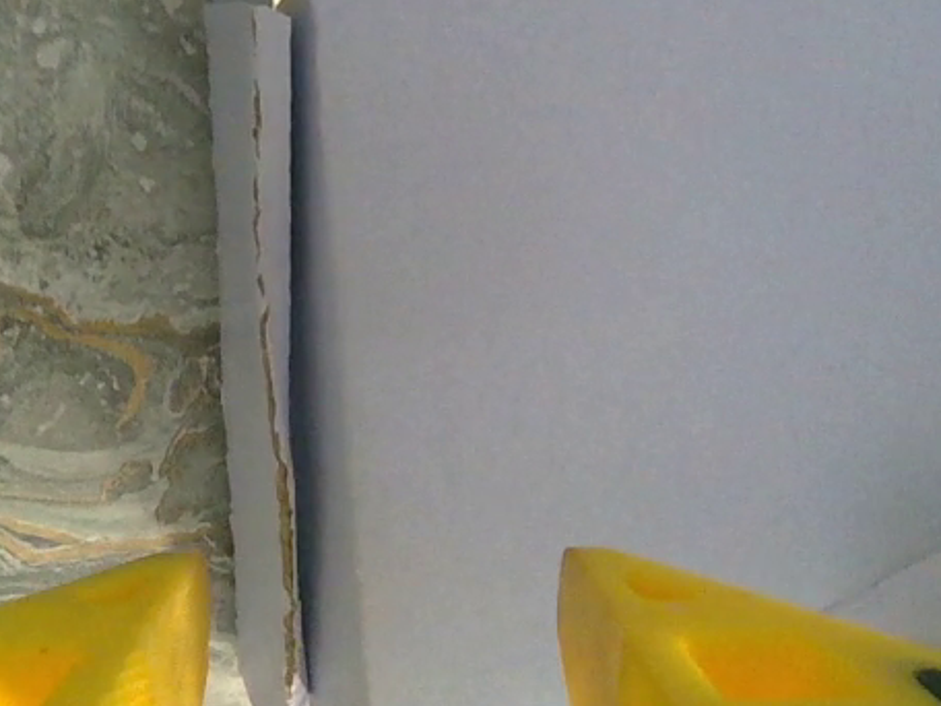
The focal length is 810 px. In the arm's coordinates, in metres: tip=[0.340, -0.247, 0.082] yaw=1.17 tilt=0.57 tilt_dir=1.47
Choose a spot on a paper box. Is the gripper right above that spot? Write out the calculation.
Paper box: pixel (618, 252)
Spot straight below the gripper: (192, 396)
Error right in the image ≈ 0.067 m
Error up in the image ≈ 0.026 m
Image right, in the arm's axes = (cos(yaw), sin(yaw)) = (cos(1.17), sin(1.17)) = (0.390, 0.921)
Image up, in the arm's axes = (-sin(yaw), cos(yaw)) = (-0.921, 0.390)
Move = error right × image right + error up × image up = 0.067 × (0.390, 0.921) + 0.026 × (-0.921, 0.390) = (0.002, 0.072) m
Target = tip + move = (0.340, -0.247) + (0.002, 0.072) = (0.342, -0.175) m
Length of the move = √(0.002² + 0.072²) = 0.072 m
Lined up (within 0.02 m)? 0.072 ≥ 0.02, so no
